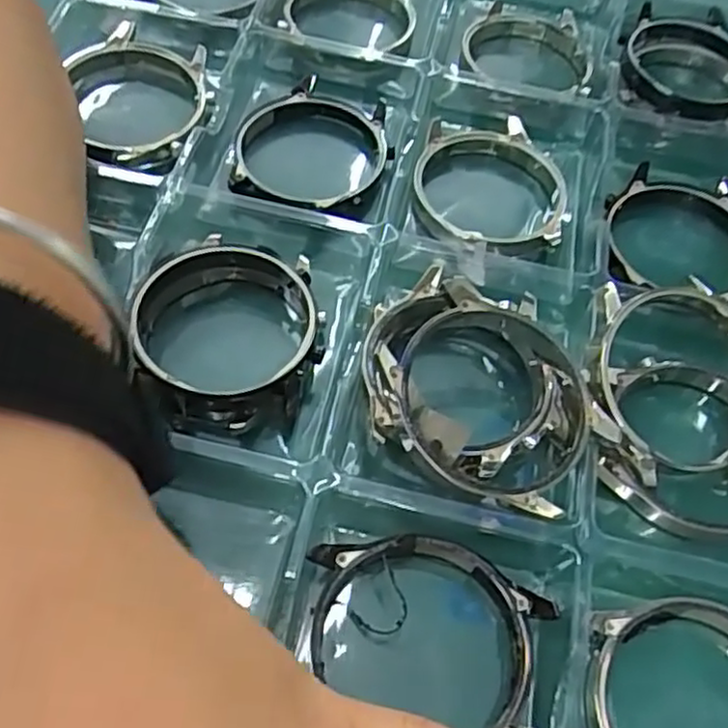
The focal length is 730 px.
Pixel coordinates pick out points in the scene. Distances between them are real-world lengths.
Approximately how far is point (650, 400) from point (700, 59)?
0.482ft

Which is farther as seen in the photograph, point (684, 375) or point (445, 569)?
point (684, 375)

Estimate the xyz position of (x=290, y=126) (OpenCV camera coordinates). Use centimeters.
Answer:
(-2.4, -7.8, 23.9)

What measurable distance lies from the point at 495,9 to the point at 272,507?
20.2cm

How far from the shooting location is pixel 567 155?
24.4cm

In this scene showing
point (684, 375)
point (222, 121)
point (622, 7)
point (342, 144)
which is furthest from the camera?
point (622, 7)

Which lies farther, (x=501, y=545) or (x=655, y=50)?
(x=655, y=50)

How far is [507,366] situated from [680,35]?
0.149 m

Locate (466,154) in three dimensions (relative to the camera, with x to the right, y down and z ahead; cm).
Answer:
(3.3, -6.8, 23.6)

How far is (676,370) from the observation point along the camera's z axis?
19.4 cm

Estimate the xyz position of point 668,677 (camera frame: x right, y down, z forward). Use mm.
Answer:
(67, 68, 159)

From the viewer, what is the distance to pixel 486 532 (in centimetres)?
16.7

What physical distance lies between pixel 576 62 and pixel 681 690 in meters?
0.207

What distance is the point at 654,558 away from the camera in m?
0.171

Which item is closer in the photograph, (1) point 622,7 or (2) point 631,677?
(2) point 631,677

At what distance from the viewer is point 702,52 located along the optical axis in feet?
0.862

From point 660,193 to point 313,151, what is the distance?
0.112 metres

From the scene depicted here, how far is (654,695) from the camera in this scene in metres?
0.156

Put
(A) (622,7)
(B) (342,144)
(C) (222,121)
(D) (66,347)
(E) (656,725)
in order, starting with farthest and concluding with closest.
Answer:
(A) (622,7)
(B) (342,144)
(C) (222,121)
(E) (656,725)
(D) (66,347)

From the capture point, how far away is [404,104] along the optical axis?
0.244 metres

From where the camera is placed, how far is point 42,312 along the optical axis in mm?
112

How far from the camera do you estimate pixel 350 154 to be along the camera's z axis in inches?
9.52

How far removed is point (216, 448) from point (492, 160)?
0.449 ft
